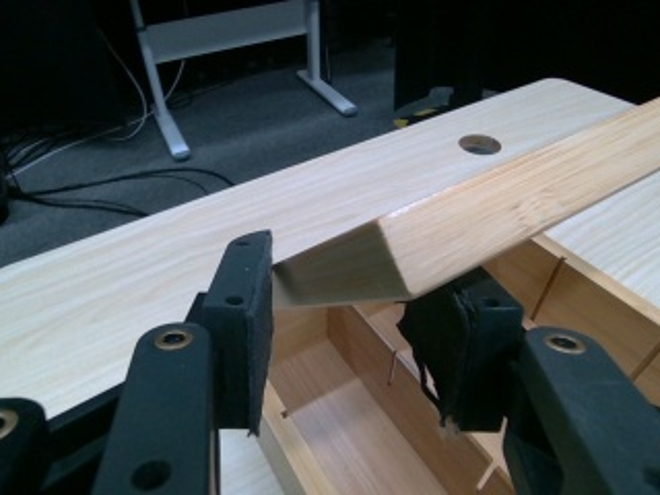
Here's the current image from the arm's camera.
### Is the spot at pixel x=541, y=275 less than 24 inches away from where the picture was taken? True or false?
true

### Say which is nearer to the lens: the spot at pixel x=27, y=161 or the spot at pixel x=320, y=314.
spot at pixel x=320, y=314

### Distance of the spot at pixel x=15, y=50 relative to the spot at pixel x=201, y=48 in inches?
28.1

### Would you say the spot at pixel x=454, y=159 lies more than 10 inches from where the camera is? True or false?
true

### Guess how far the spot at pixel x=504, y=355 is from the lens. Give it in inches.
3.1

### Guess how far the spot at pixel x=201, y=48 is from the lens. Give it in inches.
74.3

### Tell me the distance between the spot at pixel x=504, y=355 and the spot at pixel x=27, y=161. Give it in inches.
84.7

